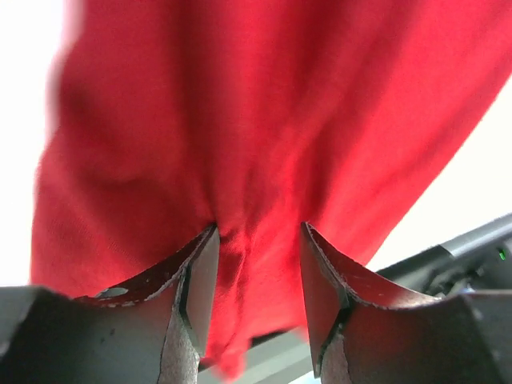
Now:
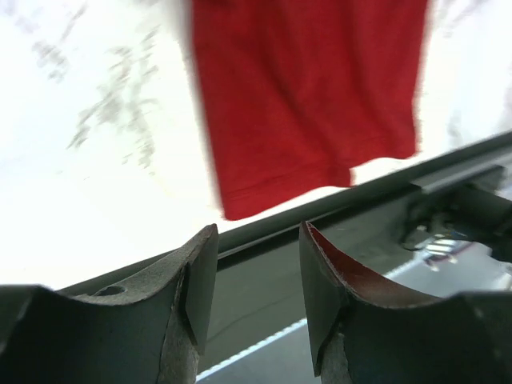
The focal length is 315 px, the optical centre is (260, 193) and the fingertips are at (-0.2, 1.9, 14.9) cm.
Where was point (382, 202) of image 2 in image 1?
[405, 272]
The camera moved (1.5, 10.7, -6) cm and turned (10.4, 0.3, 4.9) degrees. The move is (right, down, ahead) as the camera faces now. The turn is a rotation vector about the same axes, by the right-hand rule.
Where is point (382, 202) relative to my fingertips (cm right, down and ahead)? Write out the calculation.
Match in image 1: (405, 272)
Lens distortion: small
Corrected for the turn = (405, 272) rotated by (-10.4, -0.3, -4.9) degrees = (421, 322)
Shift in y = 322 - 202 = 120 px
Pixels from centre = 322 - 193 = 129 px
Depth = (focal length * move down - pixels from centre * move ahead) / shift = (315 * 10.7 - 129 * (-6)) / 120 = (3370.5 - (-774)) / 120 = 4144.5 / 120 = 34.5 cm
Right of the camera = (x - centre x) * depth / focal length = (382 - 260) * 34.5 / 315 = 13.4 cm
Down from the camera = (y - centre y) * depth / focal length = (202 - 193) * 34.5 / 315 = 1.0 cm
From the fingertips = (right, down, depth) - fingertips = (13.4, 1.0, 34.5) - (-0.2, 1.9, 14.9) = (13.6, -0.9, 19.6) cm
Would closing now pinch that exact spot? no
